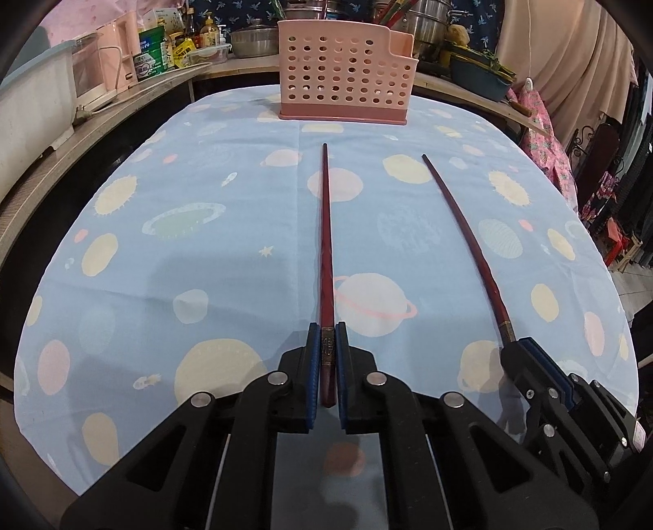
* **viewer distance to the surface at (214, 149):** 24.1 cm
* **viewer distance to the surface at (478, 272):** 15.8 cm
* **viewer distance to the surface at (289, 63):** 23.8 cm
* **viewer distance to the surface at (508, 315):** 13.5 cm
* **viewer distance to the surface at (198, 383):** 10.6 cm
